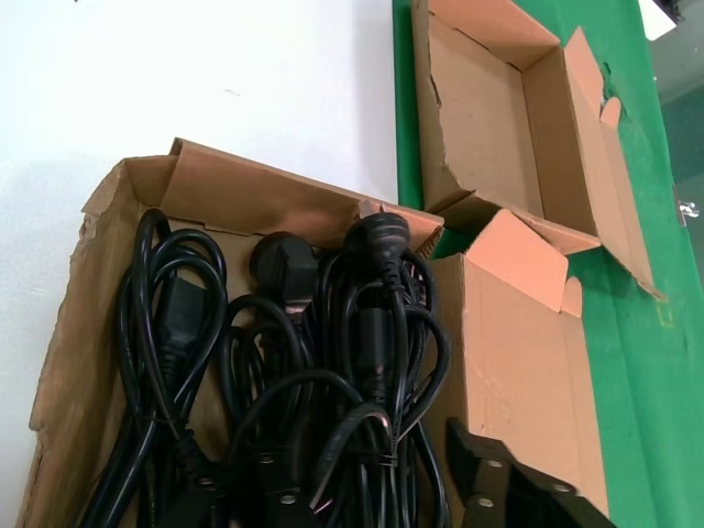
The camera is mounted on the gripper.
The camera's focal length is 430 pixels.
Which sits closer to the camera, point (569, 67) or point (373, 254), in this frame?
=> point (373, 254)
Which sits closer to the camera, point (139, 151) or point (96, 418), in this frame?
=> point (96, 418)
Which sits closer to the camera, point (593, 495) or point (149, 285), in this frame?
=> point (149, 285)
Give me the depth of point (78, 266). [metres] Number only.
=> 0.171
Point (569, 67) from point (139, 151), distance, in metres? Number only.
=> 0.460
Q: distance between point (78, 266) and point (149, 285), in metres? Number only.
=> 0.028
